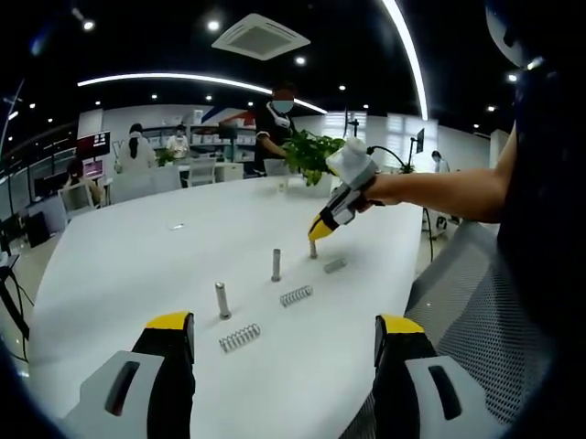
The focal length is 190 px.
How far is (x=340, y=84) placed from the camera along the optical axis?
11.015 ft

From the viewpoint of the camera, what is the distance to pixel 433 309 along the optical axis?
229 mm

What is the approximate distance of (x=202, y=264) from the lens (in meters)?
0.346

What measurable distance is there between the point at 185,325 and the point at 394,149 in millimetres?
5054

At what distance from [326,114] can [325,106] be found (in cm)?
27.9

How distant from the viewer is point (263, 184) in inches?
48.30

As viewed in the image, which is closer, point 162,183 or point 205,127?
point 162,183

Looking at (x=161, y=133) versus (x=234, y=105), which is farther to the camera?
(x=234, y=105)

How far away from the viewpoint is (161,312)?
0.711ft

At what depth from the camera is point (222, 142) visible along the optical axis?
3.966m

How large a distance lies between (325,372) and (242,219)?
497 mm

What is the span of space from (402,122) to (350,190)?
192.08 inches

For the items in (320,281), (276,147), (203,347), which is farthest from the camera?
(276,147)

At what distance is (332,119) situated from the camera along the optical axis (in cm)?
472.3

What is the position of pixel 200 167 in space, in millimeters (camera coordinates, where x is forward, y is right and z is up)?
(2756, -1428, 932)

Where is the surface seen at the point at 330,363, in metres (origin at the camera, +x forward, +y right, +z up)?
(0.176, 0.046, -0.156)

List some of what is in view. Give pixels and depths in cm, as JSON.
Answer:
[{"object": "bare forearm", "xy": [430, 187], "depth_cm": 26.3}]

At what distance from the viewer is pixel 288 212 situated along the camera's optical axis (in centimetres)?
68.2
